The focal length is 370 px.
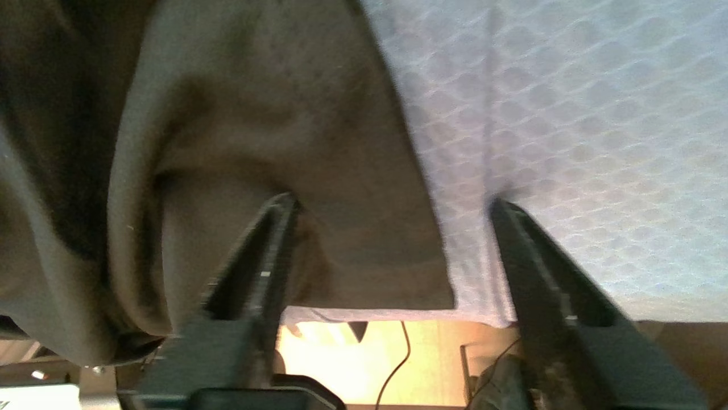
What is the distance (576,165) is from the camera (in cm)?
10.4

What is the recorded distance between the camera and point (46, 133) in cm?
9.6

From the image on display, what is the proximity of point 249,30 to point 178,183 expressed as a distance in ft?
0.181

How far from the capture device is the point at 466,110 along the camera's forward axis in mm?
96

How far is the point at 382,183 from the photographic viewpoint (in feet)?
0.366

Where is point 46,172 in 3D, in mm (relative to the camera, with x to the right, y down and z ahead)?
(-91, -10, 102)

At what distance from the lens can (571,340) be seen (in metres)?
0.074

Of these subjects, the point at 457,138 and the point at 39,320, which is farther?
the point at 39,320

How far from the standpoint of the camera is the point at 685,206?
10.6 cm

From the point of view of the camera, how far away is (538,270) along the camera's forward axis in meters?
0.088

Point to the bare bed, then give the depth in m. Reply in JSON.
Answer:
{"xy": [568, 114], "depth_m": 0.094}

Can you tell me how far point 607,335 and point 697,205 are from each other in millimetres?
65

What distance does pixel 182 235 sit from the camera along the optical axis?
0.402ft

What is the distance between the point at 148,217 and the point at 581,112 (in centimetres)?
13.2

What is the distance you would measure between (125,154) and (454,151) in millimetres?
91

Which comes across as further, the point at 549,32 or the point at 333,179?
the point at 333,179

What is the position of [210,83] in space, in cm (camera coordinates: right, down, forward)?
(-3.8, -3.0, 8.8)
